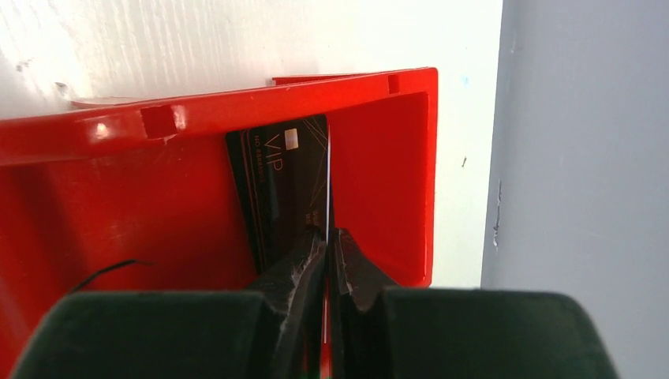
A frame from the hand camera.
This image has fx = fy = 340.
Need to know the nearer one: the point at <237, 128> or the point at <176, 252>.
The point at <237, 128>.
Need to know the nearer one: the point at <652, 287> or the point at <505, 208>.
The point at <652, 287>.
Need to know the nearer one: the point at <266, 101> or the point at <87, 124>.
The point at <87, 124>.
